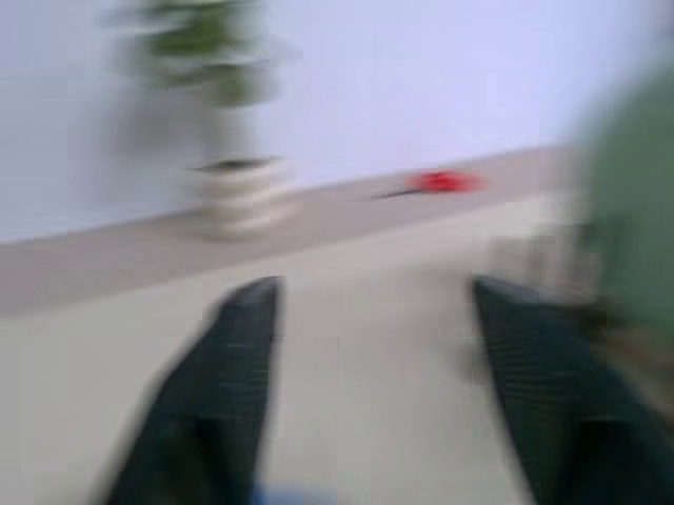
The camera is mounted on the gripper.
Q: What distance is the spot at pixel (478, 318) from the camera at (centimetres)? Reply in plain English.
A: Close to 10.1 cm.
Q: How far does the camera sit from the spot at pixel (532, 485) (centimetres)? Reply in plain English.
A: Roughly 7.3 cm from the viewpoint.
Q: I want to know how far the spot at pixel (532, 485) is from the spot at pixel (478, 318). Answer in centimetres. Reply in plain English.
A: approx 3.8 cm
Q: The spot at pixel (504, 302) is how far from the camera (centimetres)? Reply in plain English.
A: 8.8 cm from the camera.
